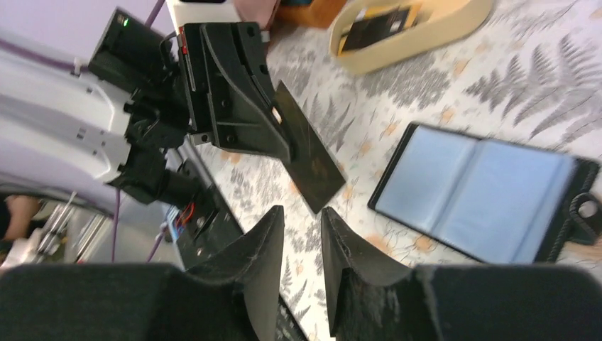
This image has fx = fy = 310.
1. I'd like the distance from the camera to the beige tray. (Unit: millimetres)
309 millimeters
